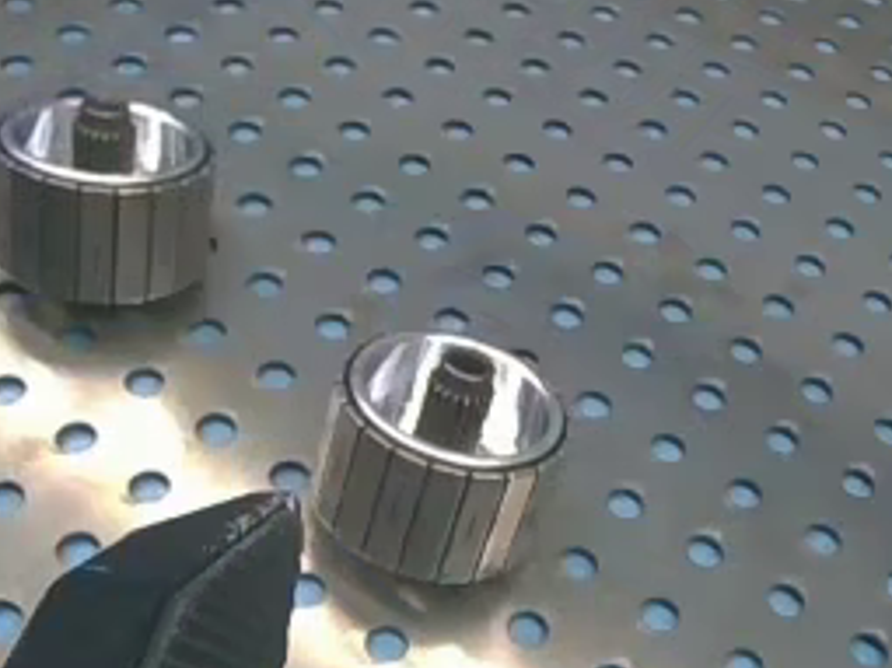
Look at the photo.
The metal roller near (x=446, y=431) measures 3.5 cm across.
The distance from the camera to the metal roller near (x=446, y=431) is 22.0 cm.
